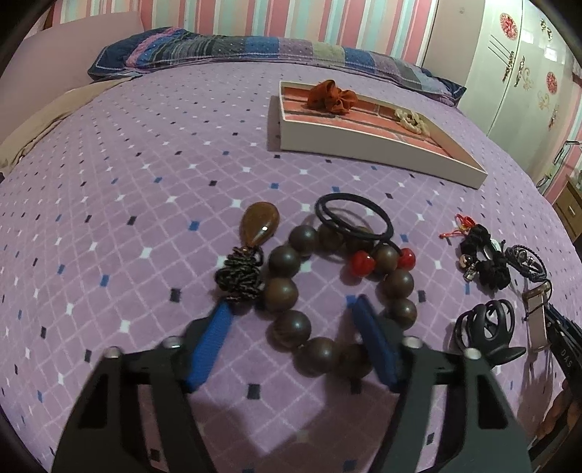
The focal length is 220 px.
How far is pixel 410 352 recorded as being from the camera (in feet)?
0.203

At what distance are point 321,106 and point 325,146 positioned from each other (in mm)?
166

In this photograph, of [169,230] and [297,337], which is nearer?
[297,337]

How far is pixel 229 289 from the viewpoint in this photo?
108 mm

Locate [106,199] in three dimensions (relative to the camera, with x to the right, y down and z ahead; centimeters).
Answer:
(-16.6, -3.5, 14.7)

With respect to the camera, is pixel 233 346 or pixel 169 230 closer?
pixel 233 346

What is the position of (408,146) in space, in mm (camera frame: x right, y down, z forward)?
(135, -107, 218)

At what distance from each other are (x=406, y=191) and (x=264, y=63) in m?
0.948

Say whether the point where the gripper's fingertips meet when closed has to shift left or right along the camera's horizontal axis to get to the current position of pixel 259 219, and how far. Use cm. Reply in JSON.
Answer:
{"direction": "left", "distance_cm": 2.0}

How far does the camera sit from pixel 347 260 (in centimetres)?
14.2

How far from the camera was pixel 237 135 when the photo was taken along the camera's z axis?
241 millimetres

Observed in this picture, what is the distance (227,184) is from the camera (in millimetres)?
178

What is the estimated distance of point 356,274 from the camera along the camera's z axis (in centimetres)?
13.0

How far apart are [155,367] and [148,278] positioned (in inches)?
2.95

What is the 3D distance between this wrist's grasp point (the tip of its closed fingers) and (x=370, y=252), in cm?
5.6

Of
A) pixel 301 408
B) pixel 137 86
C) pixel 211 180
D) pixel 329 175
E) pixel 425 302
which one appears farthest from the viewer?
pixel 137 86

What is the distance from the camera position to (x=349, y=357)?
95 mm

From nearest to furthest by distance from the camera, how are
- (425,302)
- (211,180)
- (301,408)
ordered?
(301,408) < (425,302) < (211,180)

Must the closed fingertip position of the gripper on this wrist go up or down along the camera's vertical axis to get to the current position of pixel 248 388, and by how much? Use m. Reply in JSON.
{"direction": "down", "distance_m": 0.037}

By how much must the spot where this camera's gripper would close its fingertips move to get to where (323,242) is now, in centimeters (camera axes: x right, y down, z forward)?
(2.1, -3.2, 1.0)

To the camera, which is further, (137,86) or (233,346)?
(137,86)

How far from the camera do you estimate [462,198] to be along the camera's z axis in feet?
0.748

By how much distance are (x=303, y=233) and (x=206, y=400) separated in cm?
10.7

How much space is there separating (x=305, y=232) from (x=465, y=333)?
0.136 m

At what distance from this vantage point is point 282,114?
21.0 centimetres

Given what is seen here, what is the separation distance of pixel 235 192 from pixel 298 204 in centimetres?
5.1

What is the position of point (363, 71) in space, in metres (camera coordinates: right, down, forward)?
(0.360, -0.830, 0.845)
